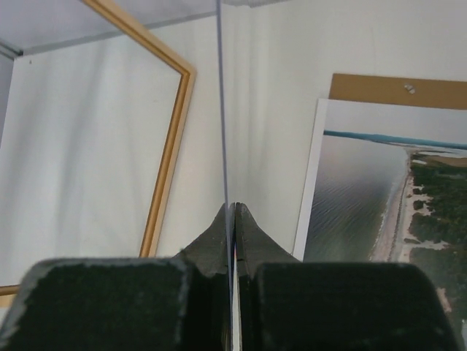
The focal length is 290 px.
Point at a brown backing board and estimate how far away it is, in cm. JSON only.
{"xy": [394, 92], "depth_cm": 46.8}
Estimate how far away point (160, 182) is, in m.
0.564
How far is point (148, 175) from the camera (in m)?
0.582
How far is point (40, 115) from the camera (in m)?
0.701
